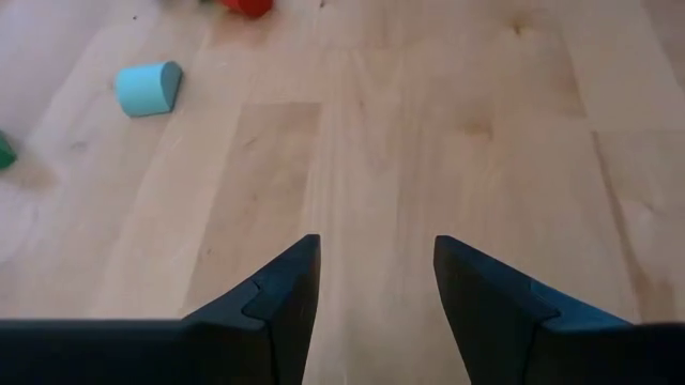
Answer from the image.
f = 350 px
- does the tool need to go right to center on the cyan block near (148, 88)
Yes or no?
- No
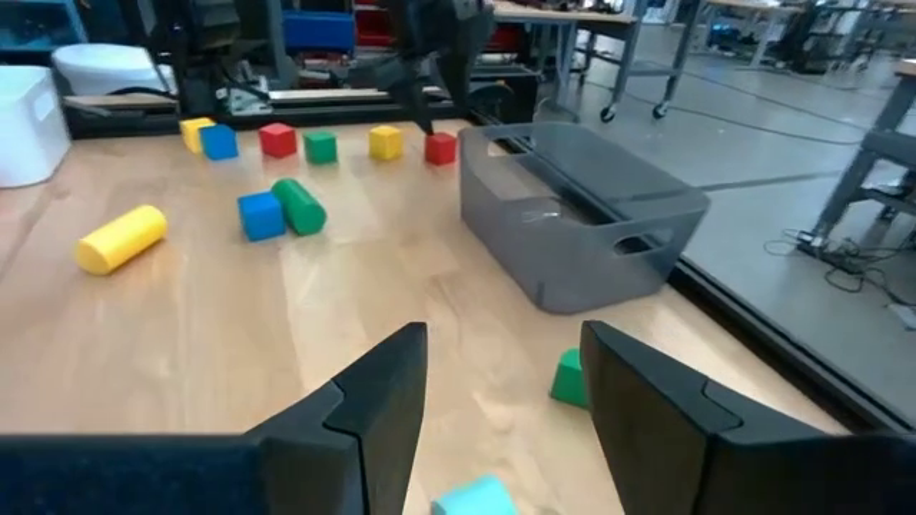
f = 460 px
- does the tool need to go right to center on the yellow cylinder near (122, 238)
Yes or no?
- No
